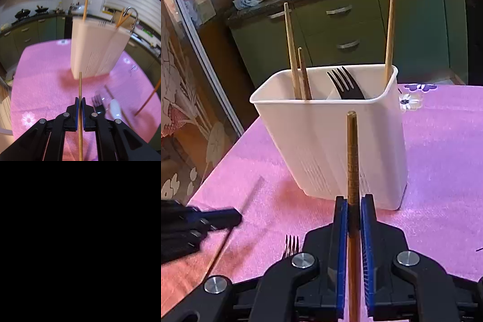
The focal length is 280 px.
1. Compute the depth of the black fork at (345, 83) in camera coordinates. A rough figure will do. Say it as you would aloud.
Twenty-eight centimetres
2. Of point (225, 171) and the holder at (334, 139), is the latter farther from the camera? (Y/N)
N
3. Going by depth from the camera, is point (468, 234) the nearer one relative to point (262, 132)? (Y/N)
Y
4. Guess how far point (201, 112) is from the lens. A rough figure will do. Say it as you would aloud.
One hundred twelve centimetres
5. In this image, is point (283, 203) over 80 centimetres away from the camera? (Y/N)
N
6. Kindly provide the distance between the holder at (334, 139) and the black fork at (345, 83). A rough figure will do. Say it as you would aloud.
Six centimetres
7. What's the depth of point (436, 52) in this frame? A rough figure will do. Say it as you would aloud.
One hundred fifty-nine centimetres
